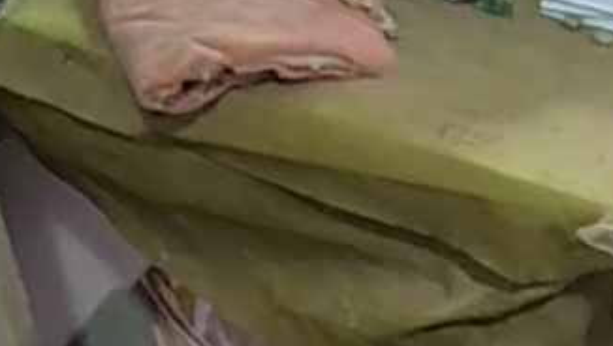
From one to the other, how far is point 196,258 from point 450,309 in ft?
0.632

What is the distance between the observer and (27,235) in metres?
0.976

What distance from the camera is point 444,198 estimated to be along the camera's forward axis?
502 mm

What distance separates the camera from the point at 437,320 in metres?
0.554

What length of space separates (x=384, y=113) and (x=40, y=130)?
253 mm

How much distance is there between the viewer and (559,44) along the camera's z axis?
1.908 feet

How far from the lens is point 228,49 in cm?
53.6

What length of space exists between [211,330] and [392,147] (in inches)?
29.06

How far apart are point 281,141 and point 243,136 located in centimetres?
2.2

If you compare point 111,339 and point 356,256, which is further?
point 111,339

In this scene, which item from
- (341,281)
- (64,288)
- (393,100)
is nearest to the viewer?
(393,100)

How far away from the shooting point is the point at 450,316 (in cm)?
54.7

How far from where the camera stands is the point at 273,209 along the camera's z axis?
59.2cm

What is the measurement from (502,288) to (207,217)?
0.201 m

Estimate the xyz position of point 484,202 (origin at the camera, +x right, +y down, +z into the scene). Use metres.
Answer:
(0.079, 0.013, 0.489)

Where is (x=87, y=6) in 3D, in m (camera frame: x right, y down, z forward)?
(-0.132, -0.100, 0.651)

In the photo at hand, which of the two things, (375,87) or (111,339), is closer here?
(375,87)

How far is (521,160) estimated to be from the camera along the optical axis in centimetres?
49.0

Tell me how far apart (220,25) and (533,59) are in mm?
163

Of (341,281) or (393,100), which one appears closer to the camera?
(393,100)

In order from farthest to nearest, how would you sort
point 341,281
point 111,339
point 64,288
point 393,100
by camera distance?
point 111,339 → point 64,288 → point 341,281 → point 393,100

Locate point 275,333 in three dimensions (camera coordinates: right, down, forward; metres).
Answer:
(-0.018, 0.094, 0.644)

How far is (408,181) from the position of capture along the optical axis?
50.5 centimetres
